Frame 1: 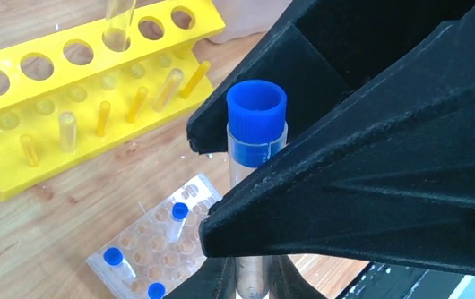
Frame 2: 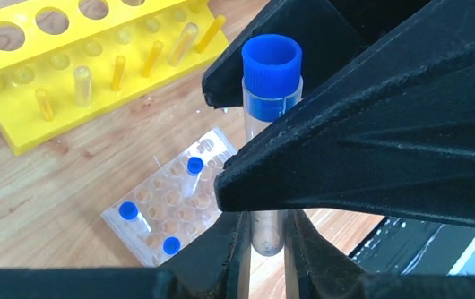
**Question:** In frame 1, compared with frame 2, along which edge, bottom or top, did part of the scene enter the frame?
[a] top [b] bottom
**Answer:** [a]

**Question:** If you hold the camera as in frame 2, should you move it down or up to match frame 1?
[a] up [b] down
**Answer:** [a]

